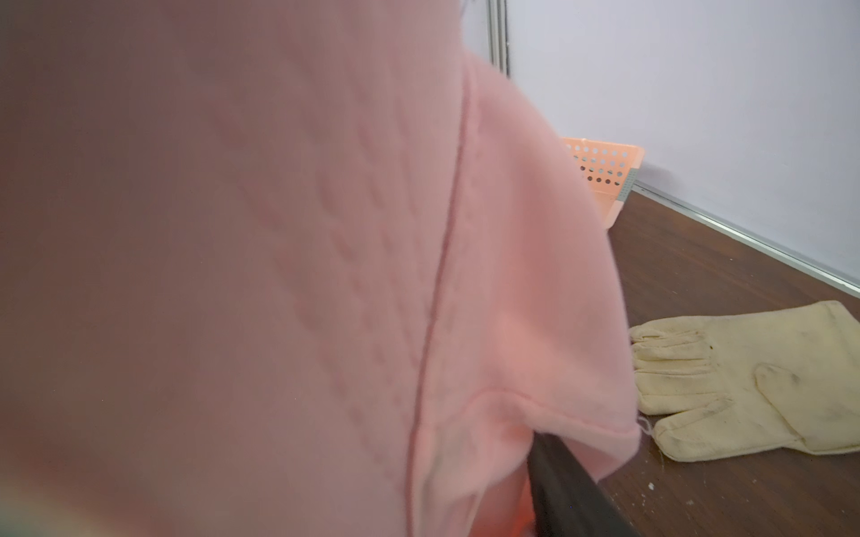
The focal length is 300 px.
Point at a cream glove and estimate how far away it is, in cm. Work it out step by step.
Location: (757, 377)
Endpoints: (743, 315), (758, 451)
Apparent size = √((758 - 743)² + (451 - 315)²) = 137 px
True size ≈ 14.1 cm
Distance = focal length · true size / apparent size = 300 · 14.1 / 137 = 30.9 cm
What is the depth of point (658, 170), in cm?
49.2
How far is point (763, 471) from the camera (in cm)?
25.4
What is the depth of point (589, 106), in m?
0.549
